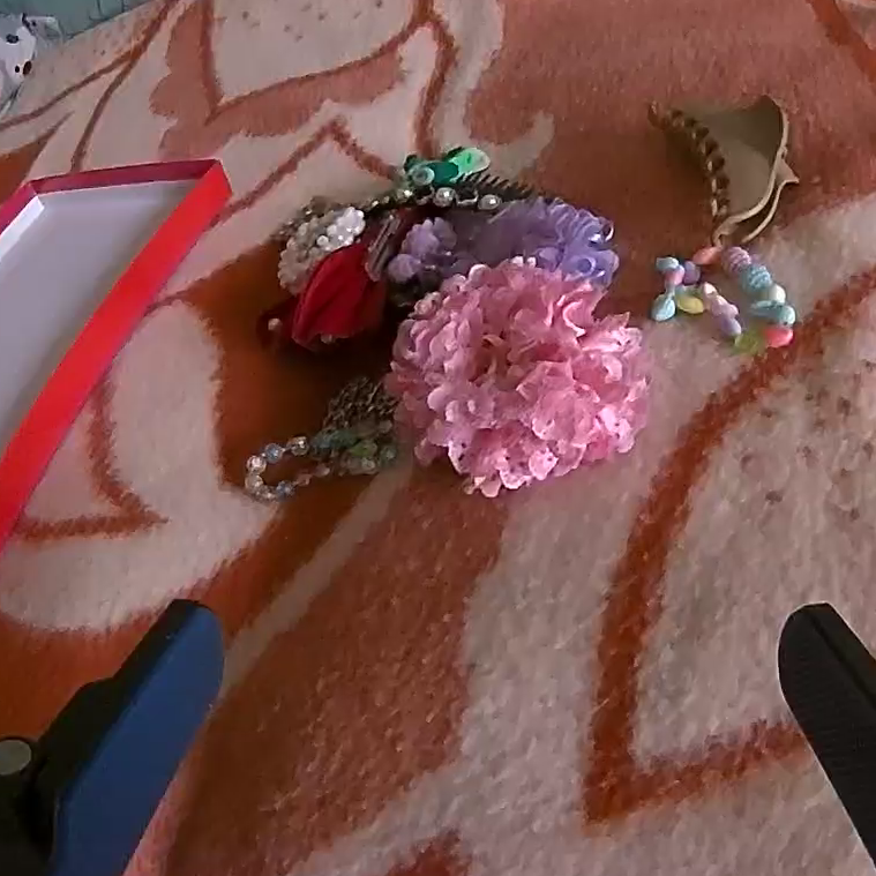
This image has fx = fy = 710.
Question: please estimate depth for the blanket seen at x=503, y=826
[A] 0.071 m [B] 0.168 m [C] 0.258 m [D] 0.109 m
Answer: [B]

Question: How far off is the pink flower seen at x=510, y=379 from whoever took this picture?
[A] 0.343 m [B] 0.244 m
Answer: [B]

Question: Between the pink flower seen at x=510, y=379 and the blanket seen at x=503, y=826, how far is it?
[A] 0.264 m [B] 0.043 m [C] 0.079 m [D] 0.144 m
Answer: [D]

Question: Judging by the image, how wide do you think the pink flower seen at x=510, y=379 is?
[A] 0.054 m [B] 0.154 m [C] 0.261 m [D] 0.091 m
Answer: [D]

